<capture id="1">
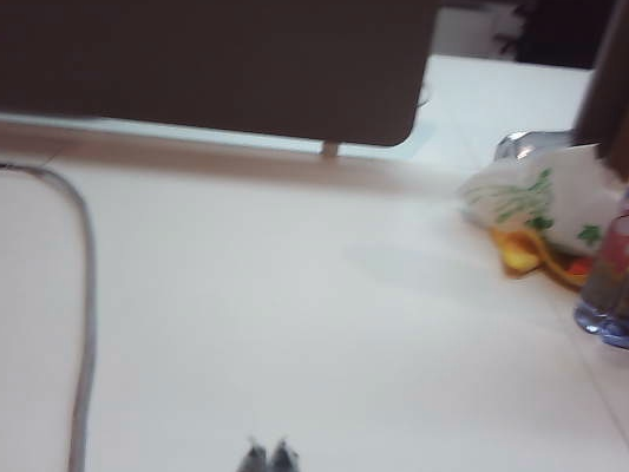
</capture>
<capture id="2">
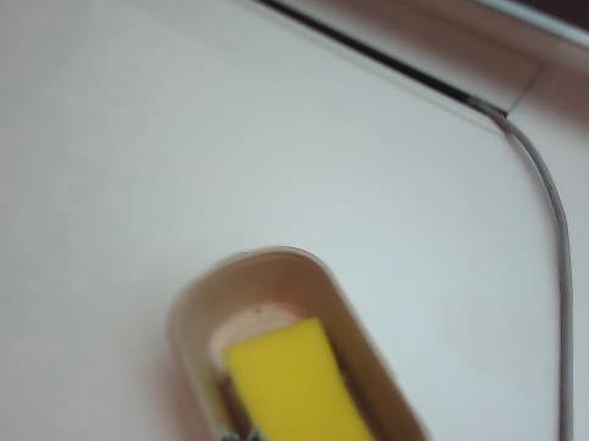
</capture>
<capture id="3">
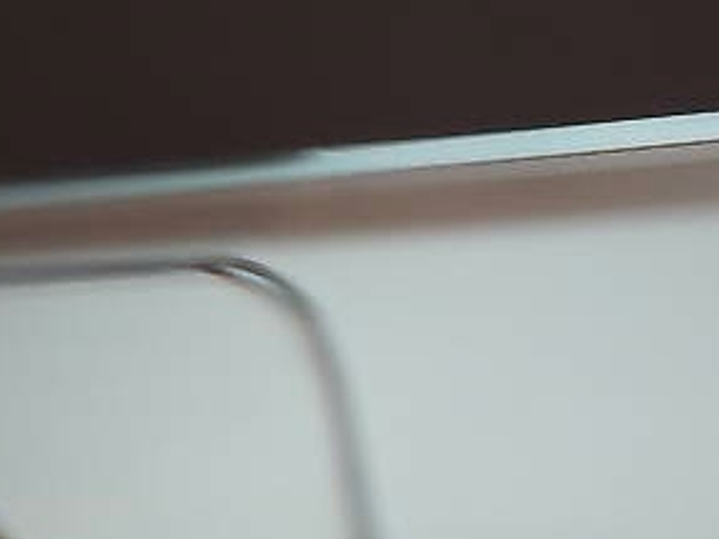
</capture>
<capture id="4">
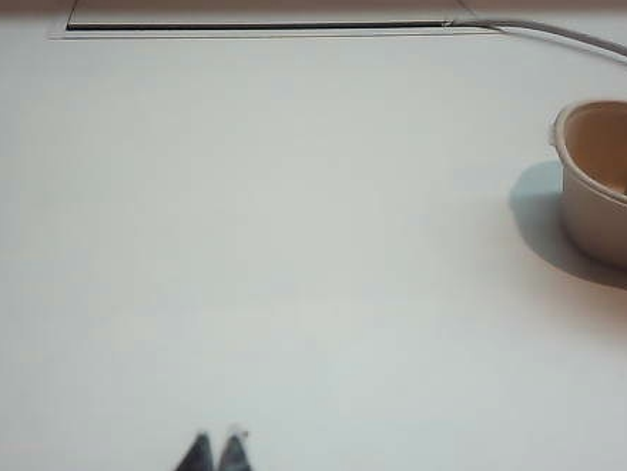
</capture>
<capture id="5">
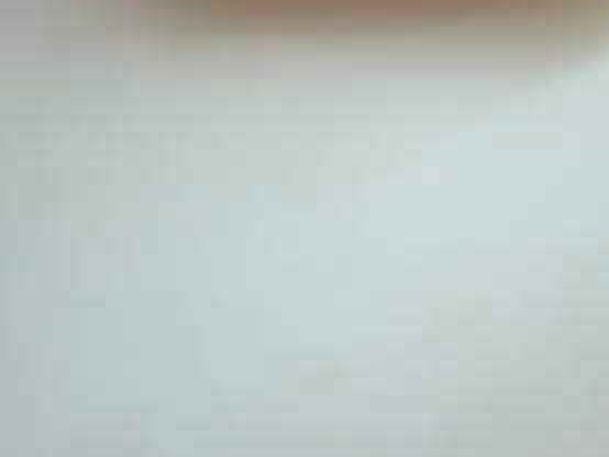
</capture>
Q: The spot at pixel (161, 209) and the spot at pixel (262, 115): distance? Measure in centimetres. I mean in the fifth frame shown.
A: 3.8 cm
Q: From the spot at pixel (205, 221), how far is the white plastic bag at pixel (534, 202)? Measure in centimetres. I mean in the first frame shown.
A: 30.4 cm
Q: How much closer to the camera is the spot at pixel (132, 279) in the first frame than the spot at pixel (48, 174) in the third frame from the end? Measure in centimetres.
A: 35.0 cm
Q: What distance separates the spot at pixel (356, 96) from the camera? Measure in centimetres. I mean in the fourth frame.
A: 46.9 cm
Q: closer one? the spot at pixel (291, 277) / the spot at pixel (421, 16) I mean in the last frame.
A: the spot at pixel (291, 277)
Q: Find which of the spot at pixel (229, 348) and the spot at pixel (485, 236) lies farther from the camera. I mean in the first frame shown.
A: the spot at pixel (485, 236)
